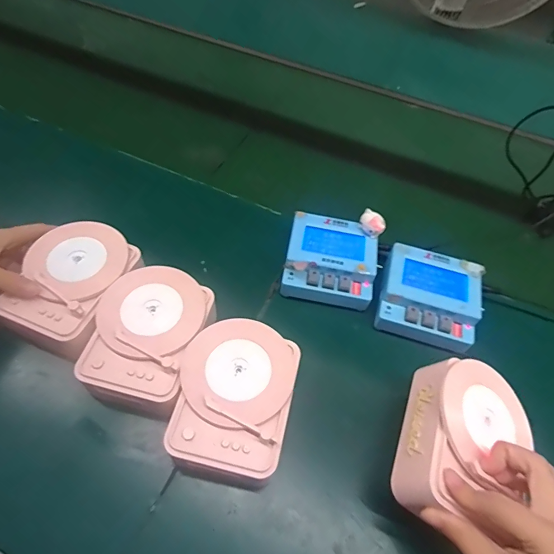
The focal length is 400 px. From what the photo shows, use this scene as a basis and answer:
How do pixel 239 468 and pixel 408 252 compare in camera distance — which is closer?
pixel 239 468

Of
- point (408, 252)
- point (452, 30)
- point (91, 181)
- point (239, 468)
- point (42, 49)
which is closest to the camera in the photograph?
point (239, 468)

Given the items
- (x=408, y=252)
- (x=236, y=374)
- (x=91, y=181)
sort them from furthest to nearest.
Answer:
(x=91, y=181) > (x=408, y=252) > (x=236, y=374)

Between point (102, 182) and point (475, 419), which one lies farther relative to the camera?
point (102, 182)

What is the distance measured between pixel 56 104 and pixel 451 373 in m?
1.088

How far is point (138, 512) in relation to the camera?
0.334 m

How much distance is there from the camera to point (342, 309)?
0.465 metres

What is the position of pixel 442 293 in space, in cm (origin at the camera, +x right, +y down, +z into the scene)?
(18.0, 1.8, 43.5)

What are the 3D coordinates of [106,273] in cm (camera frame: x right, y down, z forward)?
(-17.5, -0.4, 41.1)

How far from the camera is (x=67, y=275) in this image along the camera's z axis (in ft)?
1.341

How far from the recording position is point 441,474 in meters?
0.291

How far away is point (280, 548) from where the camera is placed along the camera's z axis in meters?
0.327

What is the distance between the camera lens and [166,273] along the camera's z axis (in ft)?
1.371

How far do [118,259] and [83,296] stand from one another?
0.168ft

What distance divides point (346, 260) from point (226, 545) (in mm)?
293

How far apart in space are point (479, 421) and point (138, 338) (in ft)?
0.993

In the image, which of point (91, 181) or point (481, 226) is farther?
point (91, 181)

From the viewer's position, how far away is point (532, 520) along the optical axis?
0.826ft

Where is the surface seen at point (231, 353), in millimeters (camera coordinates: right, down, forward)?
(-42, 71, 371)

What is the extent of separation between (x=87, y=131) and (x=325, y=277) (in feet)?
2.997

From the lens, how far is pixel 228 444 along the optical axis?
331 mm

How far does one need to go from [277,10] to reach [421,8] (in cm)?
43.8

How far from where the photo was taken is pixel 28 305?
0.389 metres
